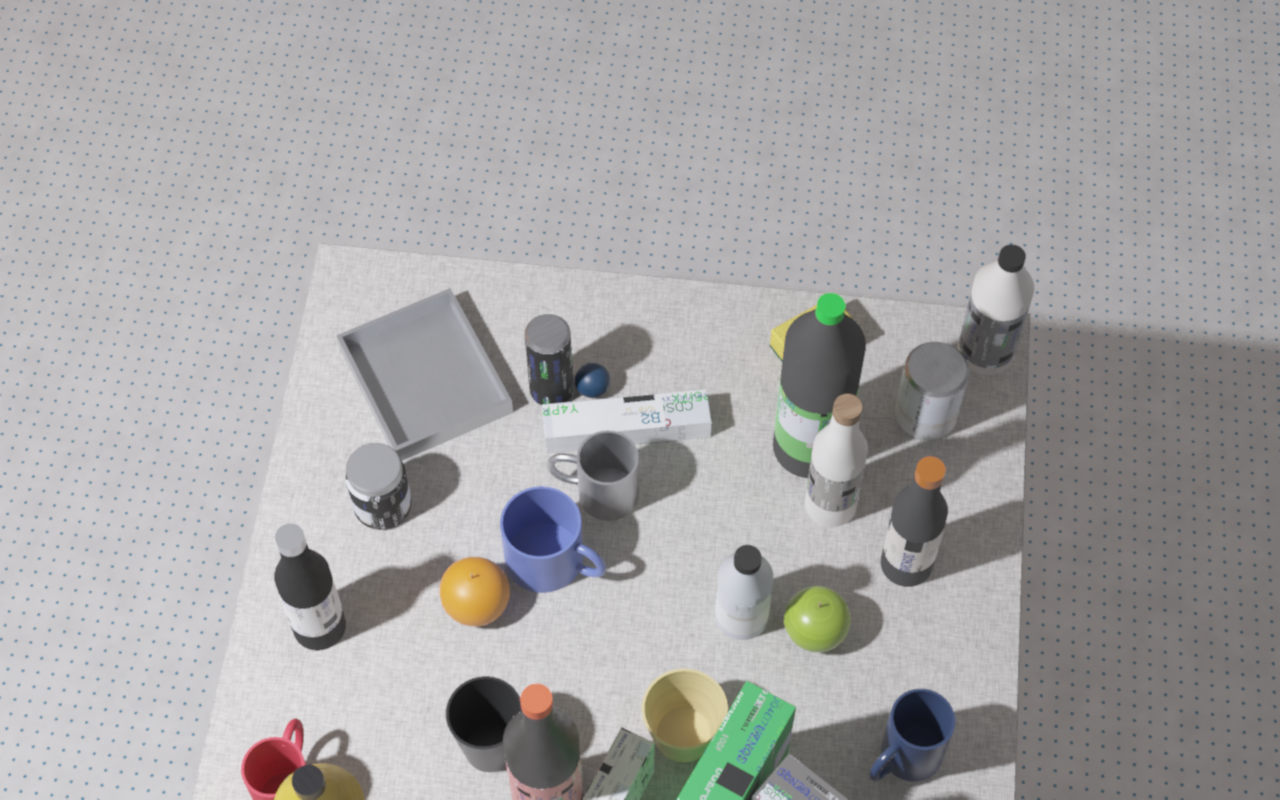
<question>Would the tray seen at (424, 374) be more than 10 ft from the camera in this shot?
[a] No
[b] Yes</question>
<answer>[a]</answer>
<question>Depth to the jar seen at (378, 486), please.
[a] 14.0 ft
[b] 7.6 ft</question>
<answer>[b]</answer>
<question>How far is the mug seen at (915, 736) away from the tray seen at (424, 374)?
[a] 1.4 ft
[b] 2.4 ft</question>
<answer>[b]</answer>
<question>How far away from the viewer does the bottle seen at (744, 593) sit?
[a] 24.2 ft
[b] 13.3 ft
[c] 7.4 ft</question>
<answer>[c]</answer>
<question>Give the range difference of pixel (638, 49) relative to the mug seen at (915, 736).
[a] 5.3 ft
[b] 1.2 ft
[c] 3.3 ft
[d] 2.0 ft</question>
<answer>[a]</answer>
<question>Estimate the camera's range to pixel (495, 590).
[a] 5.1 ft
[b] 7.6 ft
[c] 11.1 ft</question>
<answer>[b]</answer>
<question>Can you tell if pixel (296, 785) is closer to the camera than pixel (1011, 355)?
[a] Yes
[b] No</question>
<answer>[a]</answer>
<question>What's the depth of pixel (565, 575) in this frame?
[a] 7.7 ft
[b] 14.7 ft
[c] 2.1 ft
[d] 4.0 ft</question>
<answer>[a]</answer>
